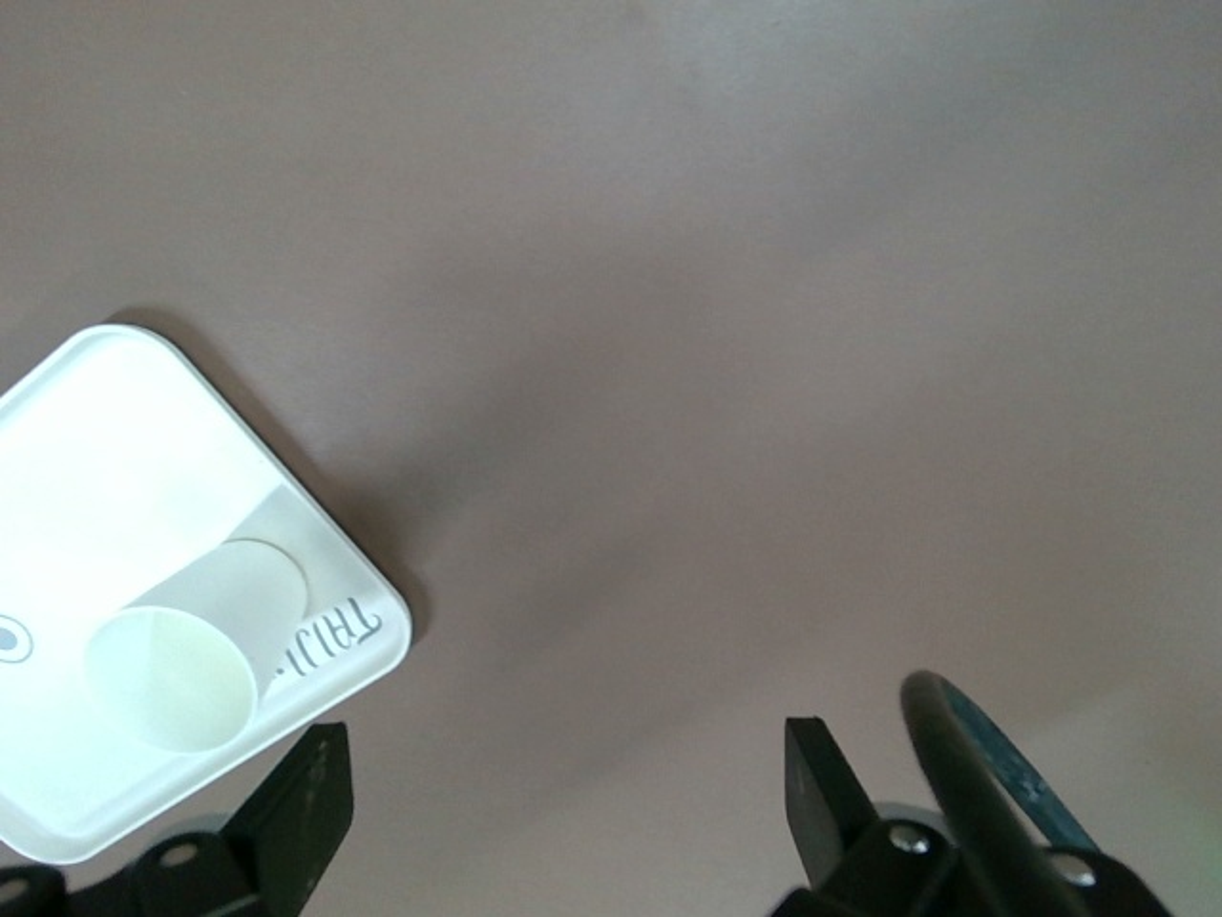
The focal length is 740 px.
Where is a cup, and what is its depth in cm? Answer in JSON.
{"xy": [180, 667], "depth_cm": 34.6}
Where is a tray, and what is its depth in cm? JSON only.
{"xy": [134, 469], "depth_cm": 36.5}
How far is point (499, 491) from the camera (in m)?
0.37
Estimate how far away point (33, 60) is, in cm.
30.4
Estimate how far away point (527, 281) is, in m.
0.33
